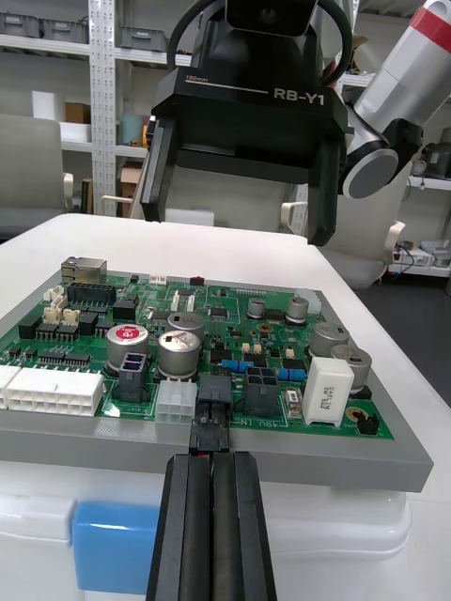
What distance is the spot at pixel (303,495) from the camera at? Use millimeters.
Approx. 151 mm
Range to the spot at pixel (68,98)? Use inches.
Approx. 110.5 in
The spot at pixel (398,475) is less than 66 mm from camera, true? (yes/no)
No
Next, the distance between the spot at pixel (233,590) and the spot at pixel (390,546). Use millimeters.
Approx. 130 mm
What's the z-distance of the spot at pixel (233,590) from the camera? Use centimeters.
Approx. 6.7 cm
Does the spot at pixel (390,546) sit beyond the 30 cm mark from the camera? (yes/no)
No
